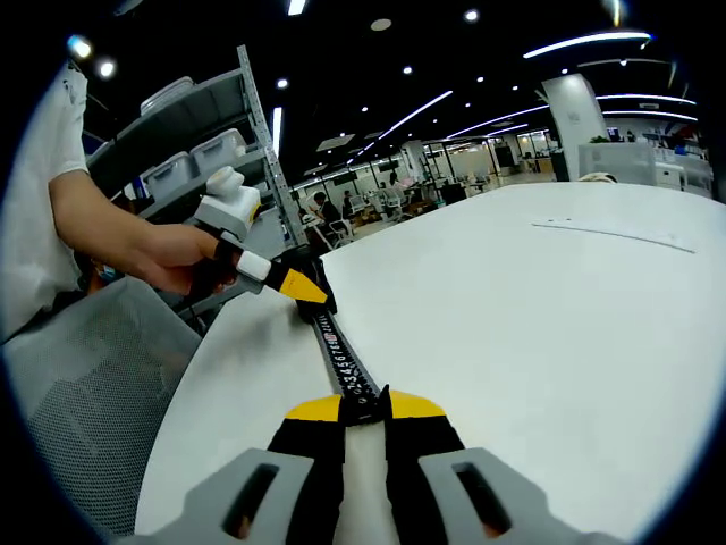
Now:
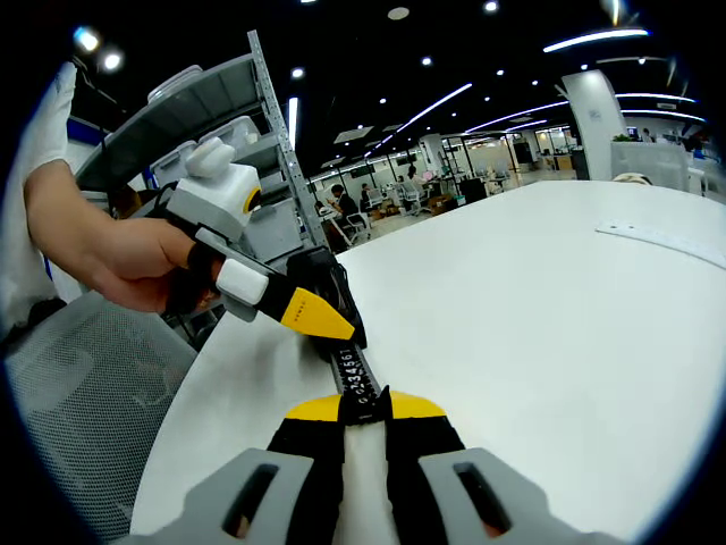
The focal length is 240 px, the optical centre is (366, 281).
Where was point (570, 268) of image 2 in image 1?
[496, 254]
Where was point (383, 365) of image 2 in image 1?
[346, 322]
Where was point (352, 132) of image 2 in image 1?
[334, 140]
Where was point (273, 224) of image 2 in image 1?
[259, 232]
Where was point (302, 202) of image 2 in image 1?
[286, 210]
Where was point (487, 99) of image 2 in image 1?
[467, 105]
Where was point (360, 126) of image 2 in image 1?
[342, 134]
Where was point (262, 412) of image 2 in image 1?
[262, 360]
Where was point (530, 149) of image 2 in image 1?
[511, 153]
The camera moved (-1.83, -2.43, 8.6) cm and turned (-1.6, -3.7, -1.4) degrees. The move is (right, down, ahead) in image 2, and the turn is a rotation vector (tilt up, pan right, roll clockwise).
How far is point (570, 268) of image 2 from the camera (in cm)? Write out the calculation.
Same point in image 1: (496, 254)
Lens distortion: too large to triangulate
Depth ≈ 17.3 cm
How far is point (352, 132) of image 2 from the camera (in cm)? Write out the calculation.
Same point in image 1: (334, 140)
Lens distortion: too large to triangulate
Depth ≈ 472.8 cm
